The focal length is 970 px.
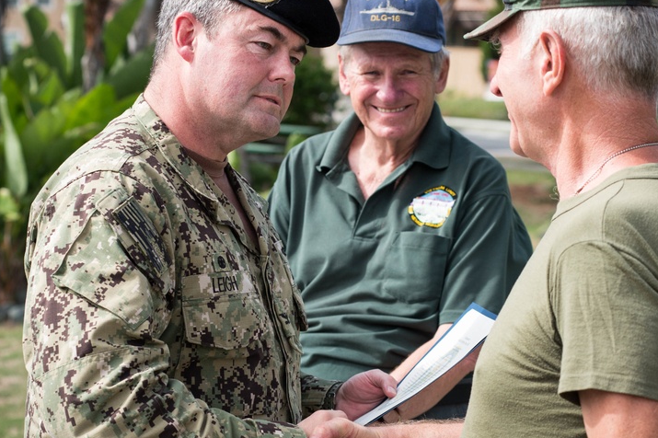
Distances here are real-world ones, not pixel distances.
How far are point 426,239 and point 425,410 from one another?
0.56m

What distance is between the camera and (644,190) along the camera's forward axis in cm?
175

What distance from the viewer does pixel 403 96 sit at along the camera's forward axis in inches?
133

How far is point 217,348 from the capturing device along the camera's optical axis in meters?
2.15

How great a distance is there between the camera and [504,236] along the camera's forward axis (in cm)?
314

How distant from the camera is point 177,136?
231cm

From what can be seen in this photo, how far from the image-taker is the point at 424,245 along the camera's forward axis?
3148 millimetres

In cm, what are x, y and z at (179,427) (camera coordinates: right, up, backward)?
(-30, -42, -195)

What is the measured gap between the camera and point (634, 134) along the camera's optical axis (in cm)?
186

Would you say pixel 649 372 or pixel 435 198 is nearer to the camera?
pixel 649 372

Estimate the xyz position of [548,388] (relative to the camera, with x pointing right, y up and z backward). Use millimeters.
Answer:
(402, -312, -1766)

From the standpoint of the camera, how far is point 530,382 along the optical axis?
179cm

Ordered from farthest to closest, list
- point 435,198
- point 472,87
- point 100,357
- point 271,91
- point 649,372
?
point 472,87 > point 435,198 > point 271,91 > point 100,357 > point 649,372

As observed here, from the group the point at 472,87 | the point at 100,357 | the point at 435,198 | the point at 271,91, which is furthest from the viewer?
the point at 472,87

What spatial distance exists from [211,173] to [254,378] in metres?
0.54

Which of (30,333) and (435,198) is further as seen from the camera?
(435,198)

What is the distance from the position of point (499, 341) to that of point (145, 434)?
2.36ft

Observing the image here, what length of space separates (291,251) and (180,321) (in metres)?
1.34

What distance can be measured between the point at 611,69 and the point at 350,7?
5.98 feet

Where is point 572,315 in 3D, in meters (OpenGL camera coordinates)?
(0.42, -0.17, -1.66)

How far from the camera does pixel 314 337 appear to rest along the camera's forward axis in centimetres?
324

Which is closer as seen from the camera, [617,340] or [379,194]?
[617,340]

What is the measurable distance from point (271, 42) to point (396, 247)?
3.51 feet
